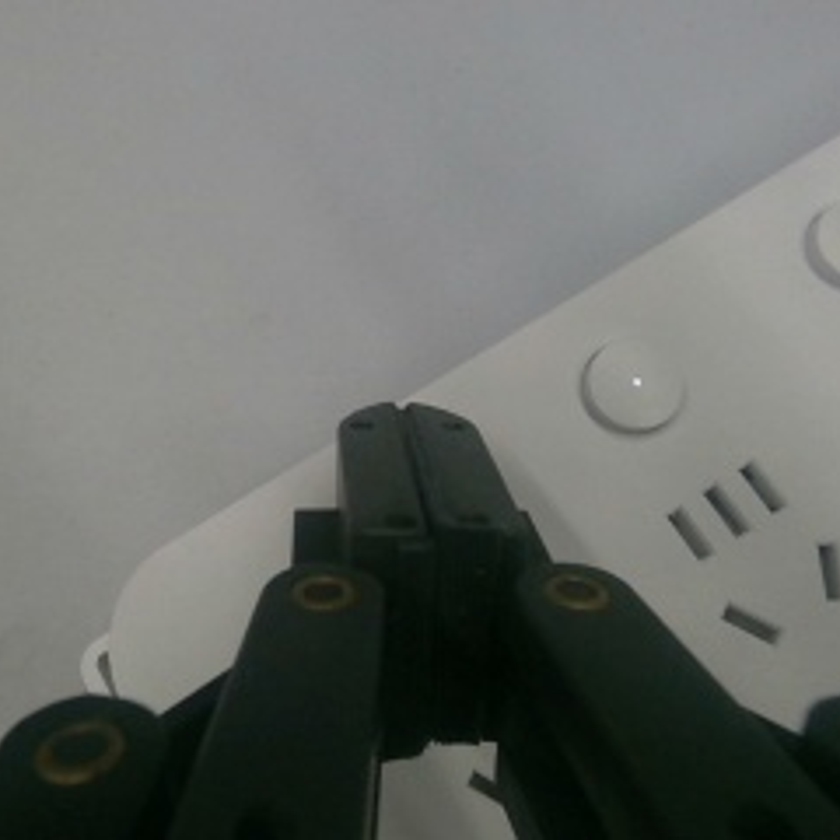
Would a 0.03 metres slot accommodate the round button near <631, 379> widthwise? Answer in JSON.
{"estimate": true}
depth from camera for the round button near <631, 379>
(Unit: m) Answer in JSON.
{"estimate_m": 0.113}
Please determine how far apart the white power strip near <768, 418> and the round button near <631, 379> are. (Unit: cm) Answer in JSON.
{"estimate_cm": 2.0}
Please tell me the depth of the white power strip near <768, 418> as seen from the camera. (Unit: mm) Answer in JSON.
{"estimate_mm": 111}
